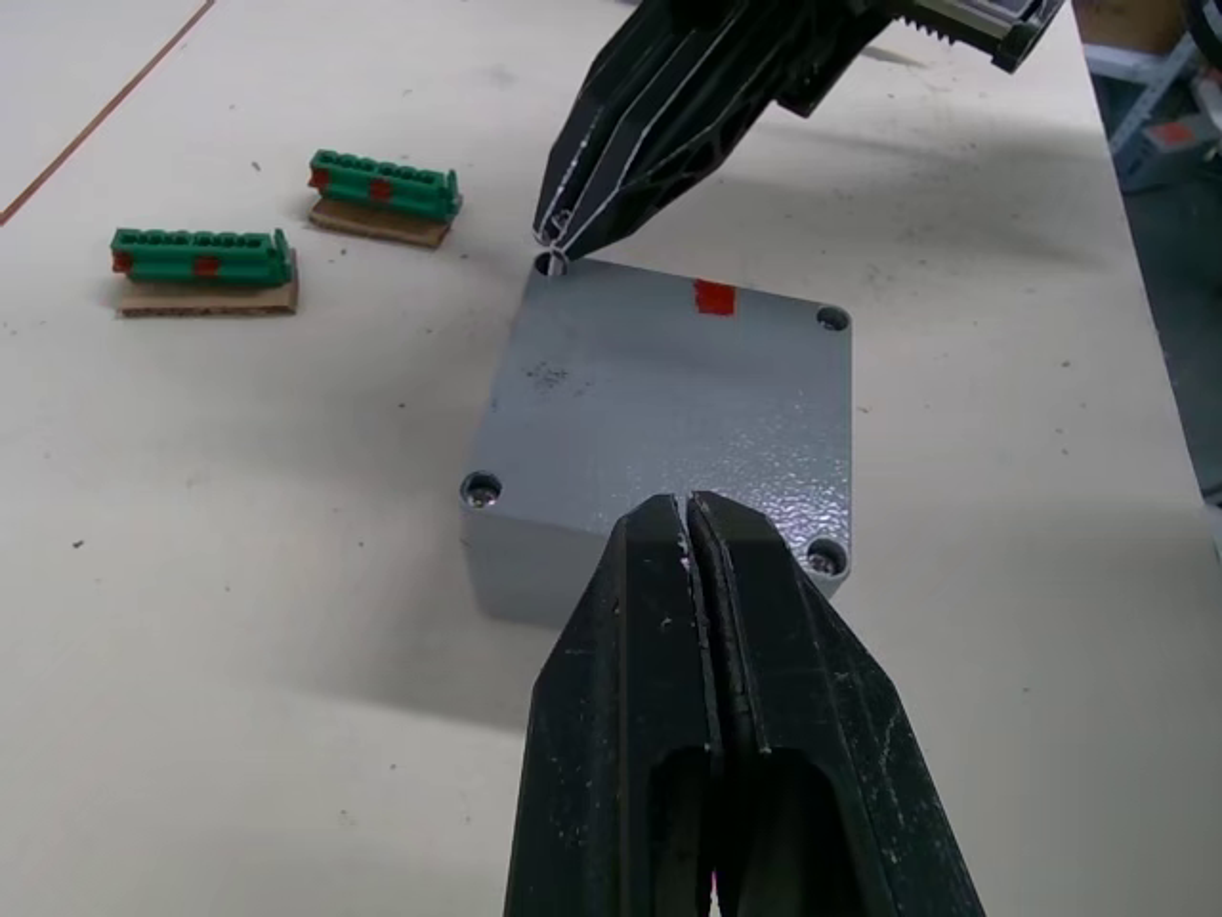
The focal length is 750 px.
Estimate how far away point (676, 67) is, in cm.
15.9
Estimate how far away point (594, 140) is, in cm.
16.7
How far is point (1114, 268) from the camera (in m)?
0.28
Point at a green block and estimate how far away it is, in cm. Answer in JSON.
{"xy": [384, 186], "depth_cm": 24.4}
